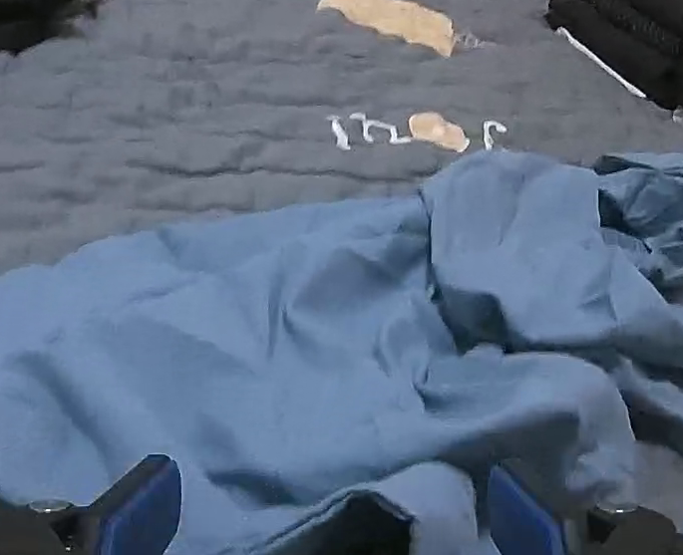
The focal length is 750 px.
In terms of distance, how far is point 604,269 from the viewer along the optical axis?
0.419 m

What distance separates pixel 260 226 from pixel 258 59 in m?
0.338

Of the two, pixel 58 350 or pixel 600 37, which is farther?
pixel 600 37

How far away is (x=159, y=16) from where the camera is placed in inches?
30.18

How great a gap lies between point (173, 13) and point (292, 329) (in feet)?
1.878

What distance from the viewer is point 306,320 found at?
351 mm

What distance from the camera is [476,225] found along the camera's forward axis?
42.8 centimetres

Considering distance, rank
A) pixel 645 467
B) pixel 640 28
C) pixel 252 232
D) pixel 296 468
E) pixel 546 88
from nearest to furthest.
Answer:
1. pixel 296 468
2. pixel 645 467
3. pixel 252 232
4. pixel 546 88
5. pixel 640 28

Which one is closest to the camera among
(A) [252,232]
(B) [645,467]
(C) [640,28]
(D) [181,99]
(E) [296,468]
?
(E) [296,468]

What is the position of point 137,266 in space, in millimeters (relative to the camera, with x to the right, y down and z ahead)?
(-108, -6, 388)

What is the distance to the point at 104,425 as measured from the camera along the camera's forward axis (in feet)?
0.865

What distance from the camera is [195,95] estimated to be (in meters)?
0.616

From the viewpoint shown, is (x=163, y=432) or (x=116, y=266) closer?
(x=163, y=432)

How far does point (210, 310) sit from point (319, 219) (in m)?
0.152

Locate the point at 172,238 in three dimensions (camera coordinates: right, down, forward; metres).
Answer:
(-0.094, -0.022, 0.415)

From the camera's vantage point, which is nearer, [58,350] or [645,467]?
[58,350]

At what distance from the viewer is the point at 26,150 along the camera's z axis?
47.2 centimetres

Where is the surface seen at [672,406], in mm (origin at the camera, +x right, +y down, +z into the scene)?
(178, 68, 373)

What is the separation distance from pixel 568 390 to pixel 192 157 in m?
0.323

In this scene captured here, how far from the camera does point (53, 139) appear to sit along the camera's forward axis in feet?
1.636

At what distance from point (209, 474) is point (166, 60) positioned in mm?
496

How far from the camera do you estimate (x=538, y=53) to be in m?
1.038

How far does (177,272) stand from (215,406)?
0.111 metres
